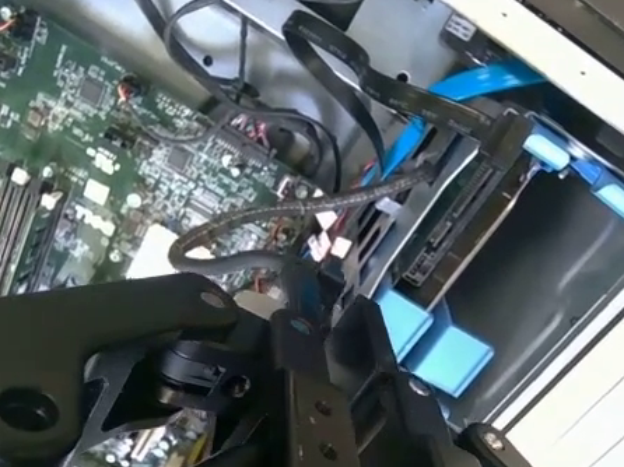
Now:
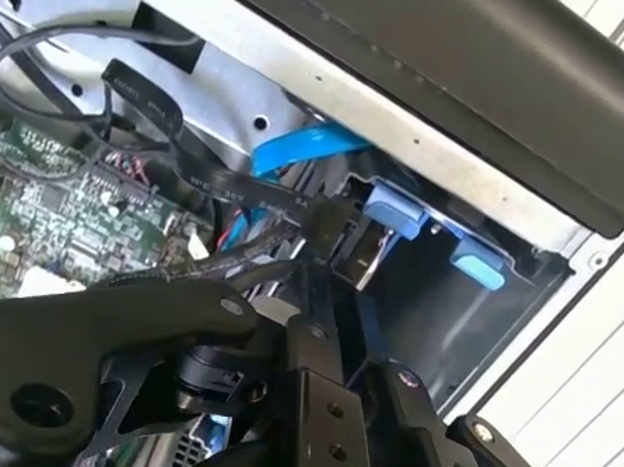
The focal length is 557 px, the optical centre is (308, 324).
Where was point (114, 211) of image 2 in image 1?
[235, 172]
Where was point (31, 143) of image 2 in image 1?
[164, 107]
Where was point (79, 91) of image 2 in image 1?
[209, 61]
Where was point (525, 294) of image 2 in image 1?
out of view
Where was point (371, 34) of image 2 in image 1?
out of view
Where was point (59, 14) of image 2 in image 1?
out of view
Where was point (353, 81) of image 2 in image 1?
[533, 18]
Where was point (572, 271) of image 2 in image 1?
out of view
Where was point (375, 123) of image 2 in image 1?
[548, 56]
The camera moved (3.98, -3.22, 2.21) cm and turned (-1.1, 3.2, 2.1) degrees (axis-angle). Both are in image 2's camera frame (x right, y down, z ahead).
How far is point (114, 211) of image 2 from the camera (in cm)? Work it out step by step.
Match in image 1: (235, 172)
Lens distortion: small
With the camera's turn undone = (235, 172) rotated by (1.1, -3.2, -2.1) degrees = (197, 162)
Disparity in x = 197 - 114 = 83 px
Pixels from centre = 197 - 308 = -111 px
Depth = (focal length * move right - pixels from centre * move ahead) / disparity = (557 * 3.98 - (-111) * 2.21) / 83 = (2216.86 - (-245.31)) / 83 = 2462.17 / 83 = 29.7 cm
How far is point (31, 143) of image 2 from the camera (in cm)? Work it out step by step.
Match in image 1: (164, 107)
Lens distortion: small
With the camera's turn undone = (164, 107) rotated by (1.1, -3.2, -2.1) degrees = (121, 97)
Disparity in x = 121 - 31 = 90 px
Pixels from centre = 121 - 308 = -187 px
Depth = (focal length * move right - pixels from centre * move ahead) / disparity = (557 * 3.98 - (-187) * 2.21) / 90 = (2216.86 - (-413.27)) / 90 = 2630.13 / 90 = 29.2 cm
